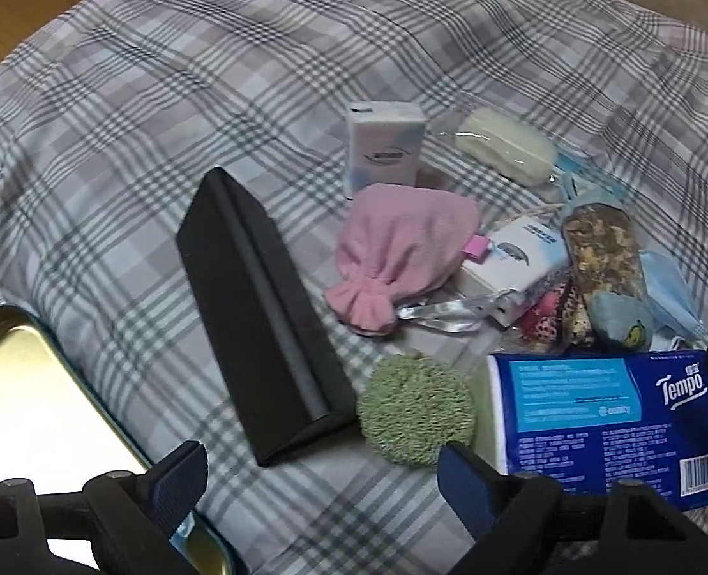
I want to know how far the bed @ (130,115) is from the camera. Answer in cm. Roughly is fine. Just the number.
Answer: 38
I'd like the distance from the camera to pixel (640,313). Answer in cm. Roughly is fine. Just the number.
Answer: 23
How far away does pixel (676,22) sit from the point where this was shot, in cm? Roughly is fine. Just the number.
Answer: 58
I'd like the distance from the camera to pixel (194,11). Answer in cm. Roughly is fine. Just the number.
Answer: 46
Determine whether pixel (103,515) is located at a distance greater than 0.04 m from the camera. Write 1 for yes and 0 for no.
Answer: 1
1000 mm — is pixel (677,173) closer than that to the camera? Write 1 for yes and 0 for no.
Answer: 1
